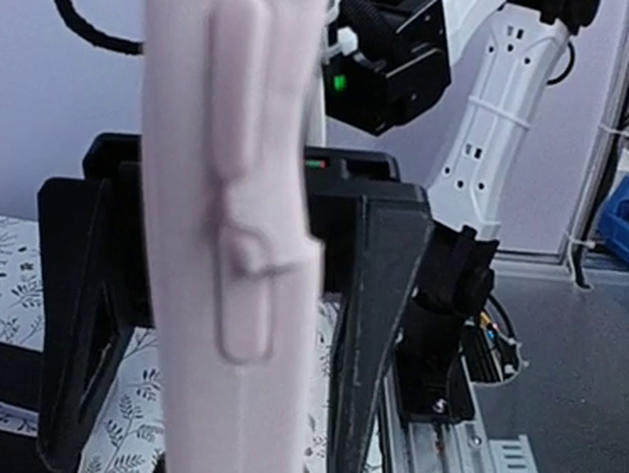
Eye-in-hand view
[request] Find the depth of pixel (266, 184). [centimetres] A rough figure will do. Don't use digits.
[reply] Four centimetres.
[request] Can you tell how far pixel (468, 325) is from the camera in centimetres? A rough figure will do. Don't use digits.
[reply] Sixty centimetres.
[request] Tell me how far into the scene pixel (47, 260) sits, measured from the camera. [centimetres] A rough figure will do. Don't use digits.
[reply] Fourteen centimetres.
[request] What's the camera-distance offset of pixel (523, 260) beyond pixel (508, 361) in centimetres? A rough figure will do. Don't use digits.
[reply] Eighteen centimetres.
[request] How far back from the lens is pixel (374, 180) in centimetres? A rough figure will do. Don't use digits.
[reply] Seventeen centimetres.
[request] Let me know whether pixel (180, 51) is farther from the camera than 2.2 centimetres.
[reply] Yep.
